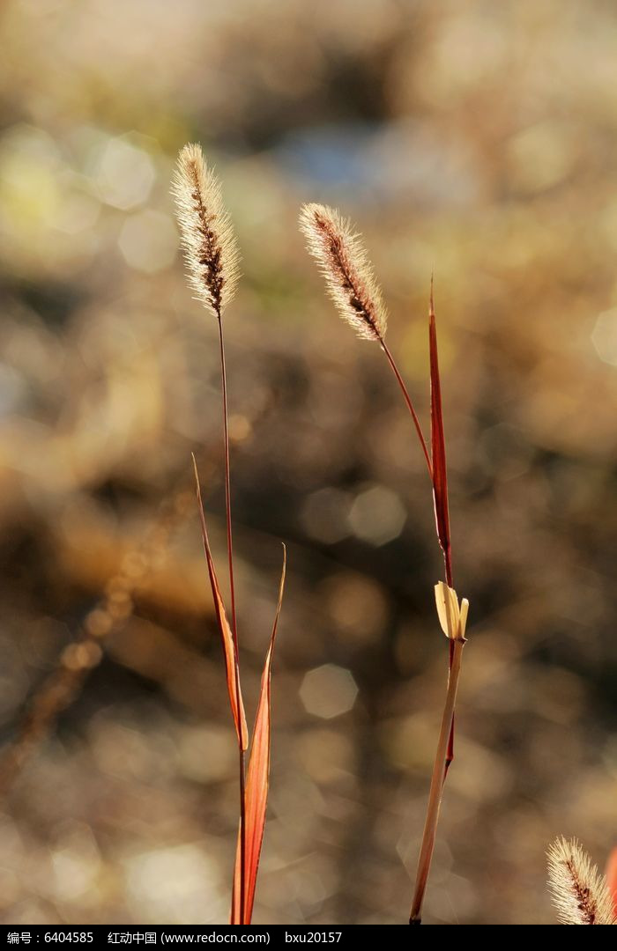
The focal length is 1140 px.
<question>Tell me the distance between the camera and the thin grass stalk seen at (211, 292). Tell me briefly.</question>
<answer>Somewhere near 13.1 in.</answer>
<question>Give the depth of the dried leaf sheath seen at (256, 785) relative to the camera. Tell me briefly.</question>
<answer>About 13.7 in.</answer>
<question>how far away is the dried leaf sheath seen at (256, 785) from the foxtail grass seen at (217, 293)
Answer in a sentence.</question>
<answer>It's about 5.9 in.</answer>
<question>Give me the depth of the foxtail grass seen at (217, 293). Answer in a sentence.</question>
<answer>That's 13.1 in.</answer>
<question>Tell me the distance between the camera and the spot at (193, 187). Answer in a sentence.</question>
<answer>It's roughly 13.2 in from the lens.</answer>
<question>how far the thin grass stalk seen at (211, 292) from the spot at (193, 187)
Tell me briefly.</question>
<answer>Roughly 1.3 in.</answer>
